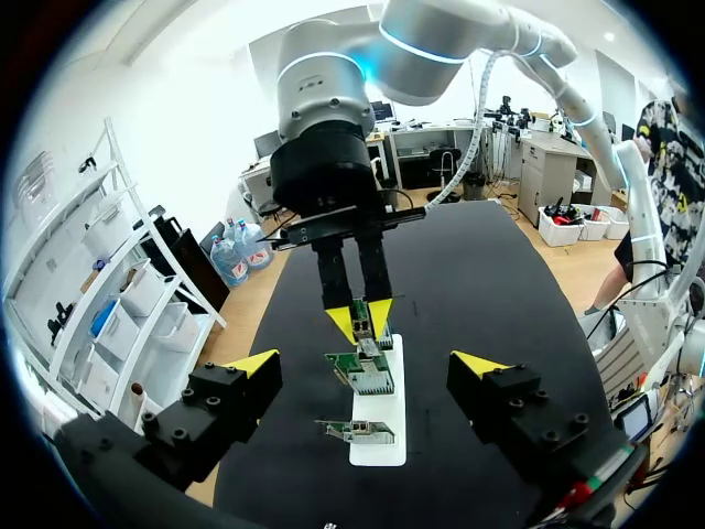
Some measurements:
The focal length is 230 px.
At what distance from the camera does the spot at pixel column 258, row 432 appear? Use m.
0.297 m

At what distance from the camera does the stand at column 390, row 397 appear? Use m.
0.318 m

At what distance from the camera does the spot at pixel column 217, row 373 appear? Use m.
0.076 m

